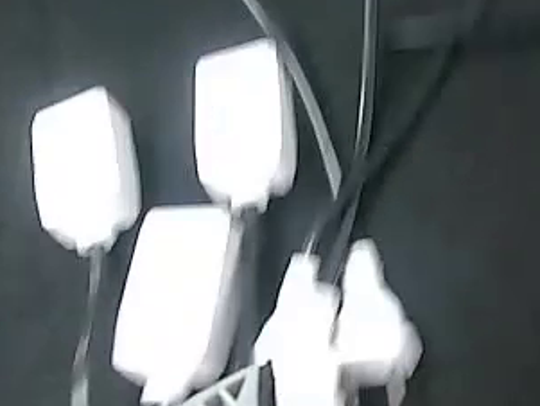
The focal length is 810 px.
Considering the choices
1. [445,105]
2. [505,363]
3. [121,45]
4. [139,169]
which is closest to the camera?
[505,363]

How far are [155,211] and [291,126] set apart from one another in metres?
0.052

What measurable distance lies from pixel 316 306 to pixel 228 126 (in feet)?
0.238

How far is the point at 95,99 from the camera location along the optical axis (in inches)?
11.38

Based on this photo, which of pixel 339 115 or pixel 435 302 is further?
pixel 339 115

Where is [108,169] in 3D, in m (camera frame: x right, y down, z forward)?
(-0.053, -0.011, 0.274)

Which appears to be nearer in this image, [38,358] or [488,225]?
[488,225]

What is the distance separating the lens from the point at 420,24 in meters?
0.279

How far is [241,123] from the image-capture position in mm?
263

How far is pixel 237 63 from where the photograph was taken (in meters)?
0.274

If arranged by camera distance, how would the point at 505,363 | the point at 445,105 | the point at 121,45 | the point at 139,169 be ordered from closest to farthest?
the point at 505,363
the point at 445,105
the point at 139,169
the point at 121,45

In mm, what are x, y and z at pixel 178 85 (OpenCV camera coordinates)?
(-34, -43, 305)

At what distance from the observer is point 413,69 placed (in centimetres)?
27.1

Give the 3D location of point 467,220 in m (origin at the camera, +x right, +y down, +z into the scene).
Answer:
(0.058, 0.005, 0.237)

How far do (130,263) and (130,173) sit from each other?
3.1 cm

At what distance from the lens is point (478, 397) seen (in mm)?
210

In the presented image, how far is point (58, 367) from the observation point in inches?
10.37

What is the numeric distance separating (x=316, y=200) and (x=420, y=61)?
59mm

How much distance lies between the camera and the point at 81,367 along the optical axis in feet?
0.853

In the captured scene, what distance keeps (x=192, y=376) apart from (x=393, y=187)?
8.3 cm

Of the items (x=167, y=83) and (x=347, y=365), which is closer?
(x=347, y=365)

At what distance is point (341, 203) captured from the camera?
25.4cm
